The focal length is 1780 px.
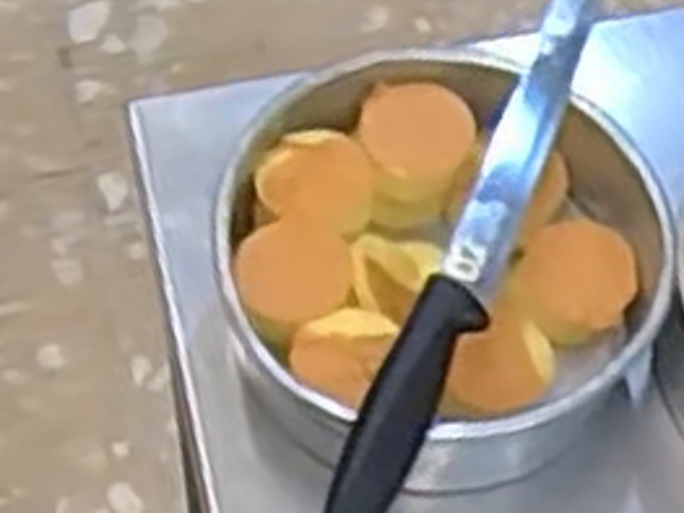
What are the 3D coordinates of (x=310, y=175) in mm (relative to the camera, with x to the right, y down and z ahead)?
(-14, -35, 785)

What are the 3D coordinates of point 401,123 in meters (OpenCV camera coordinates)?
(0.027, -0.059, 0.799)

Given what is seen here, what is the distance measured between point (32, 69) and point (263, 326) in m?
1.082

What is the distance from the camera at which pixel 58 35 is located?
5.859ft

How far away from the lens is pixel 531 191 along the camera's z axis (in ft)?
2.597

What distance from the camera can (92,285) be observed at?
1638 mm

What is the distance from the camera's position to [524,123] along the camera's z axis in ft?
2.595

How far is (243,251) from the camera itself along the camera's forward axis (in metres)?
0.756

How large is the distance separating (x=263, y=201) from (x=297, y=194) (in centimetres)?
1.5

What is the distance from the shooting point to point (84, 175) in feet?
5.560

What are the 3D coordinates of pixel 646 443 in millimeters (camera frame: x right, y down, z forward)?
(134, 83, 786)

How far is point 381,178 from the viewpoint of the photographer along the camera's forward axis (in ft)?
2.605

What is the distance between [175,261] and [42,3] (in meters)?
1.059

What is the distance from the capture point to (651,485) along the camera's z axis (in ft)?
2.552

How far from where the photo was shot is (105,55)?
176.5cm

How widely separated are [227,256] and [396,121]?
0.111m
